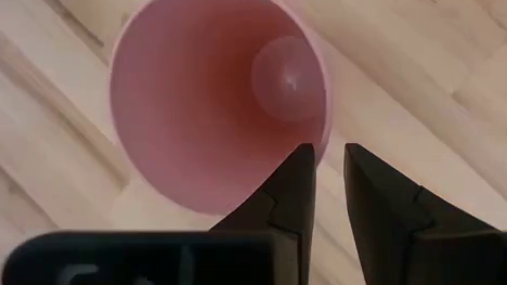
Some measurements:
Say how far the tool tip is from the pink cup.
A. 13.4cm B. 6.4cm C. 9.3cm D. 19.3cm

C. 9.3cm

